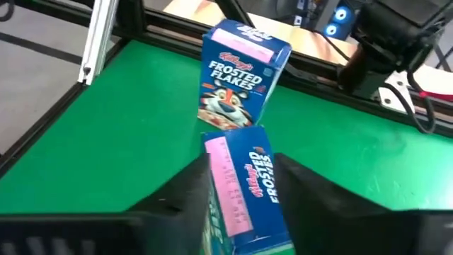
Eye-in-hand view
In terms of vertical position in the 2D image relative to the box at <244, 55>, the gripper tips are further down.
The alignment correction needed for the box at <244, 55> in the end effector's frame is 0.6 centimetres right and 4.3 centimetres up.
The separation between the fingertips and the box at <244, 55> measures 11.8 centimetres.
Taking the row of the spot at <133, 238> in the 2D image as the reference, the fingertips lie above it.
